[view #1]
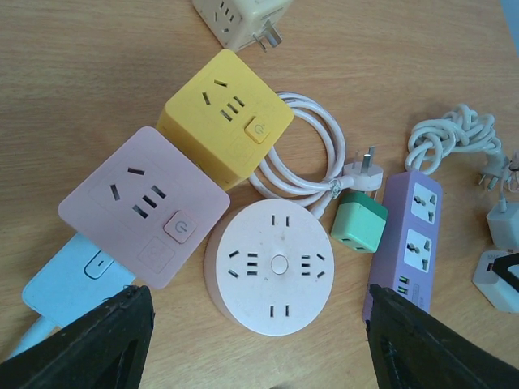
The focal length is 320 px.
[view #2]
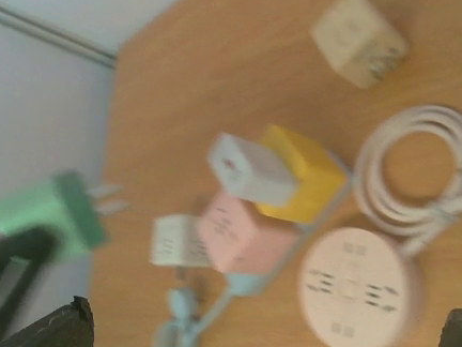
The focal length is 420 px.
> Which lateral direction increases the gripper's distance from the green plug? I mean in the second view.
right
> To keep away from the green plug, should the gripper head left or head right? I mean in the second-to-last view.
left
